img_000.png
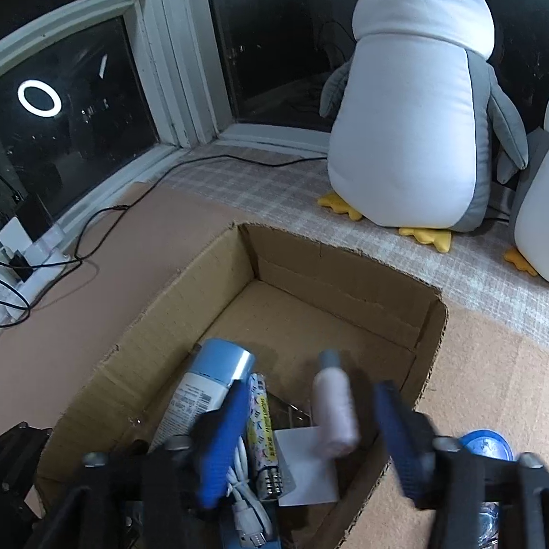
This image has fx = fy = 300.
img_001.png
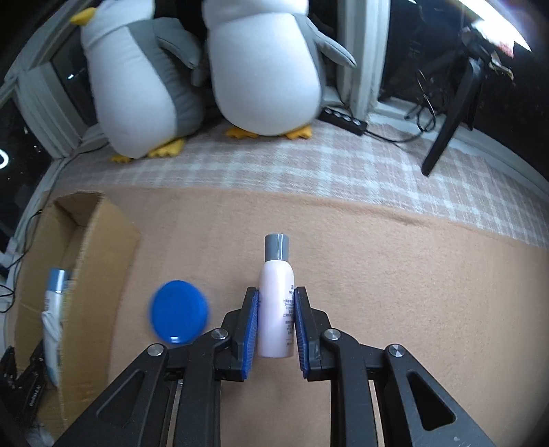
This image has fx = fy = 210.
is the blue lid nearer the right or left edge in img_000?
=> Right
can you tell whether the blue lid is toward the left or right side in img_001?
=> Left
